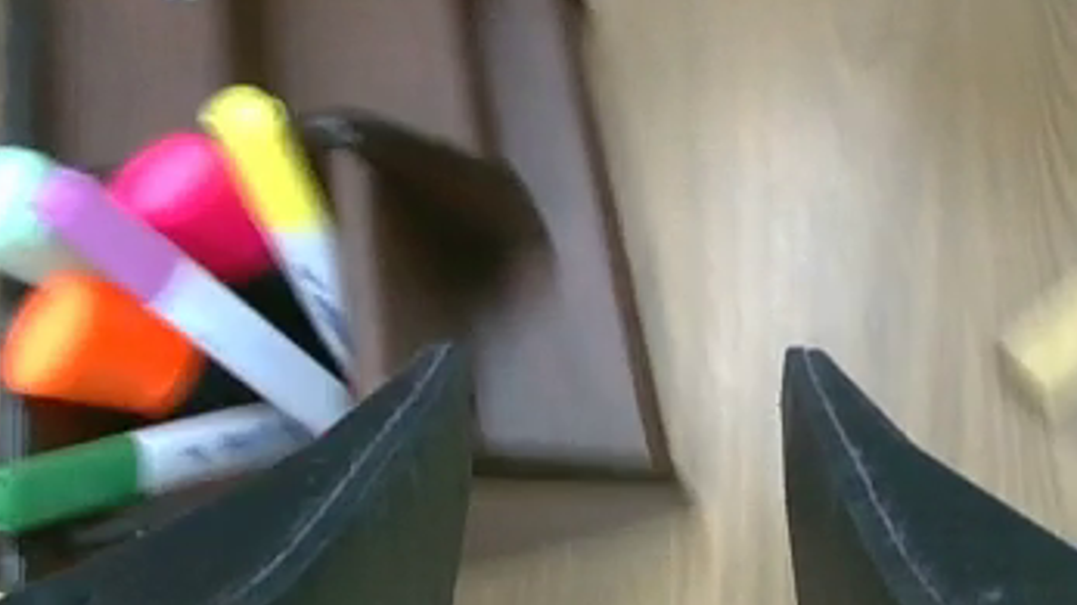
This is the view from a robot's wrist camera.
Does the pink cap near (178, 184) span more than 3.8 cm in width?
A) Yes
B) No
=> B
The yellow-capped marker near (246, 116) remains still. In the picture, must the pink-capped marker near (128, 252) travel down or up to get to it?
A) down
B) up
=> B
